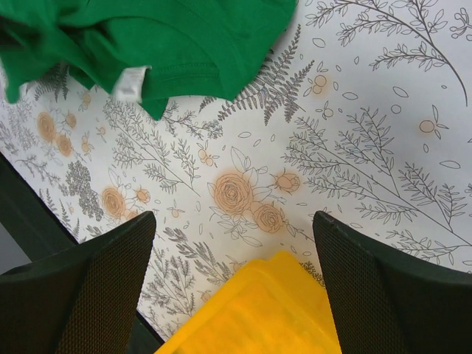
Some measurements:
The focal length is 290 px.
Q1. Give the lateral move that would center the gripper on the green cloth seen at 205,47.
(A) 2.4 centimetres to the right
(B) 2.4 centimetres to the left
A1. B

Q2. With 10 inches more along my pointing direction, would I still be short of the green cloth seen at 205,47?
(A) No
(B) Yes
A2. A

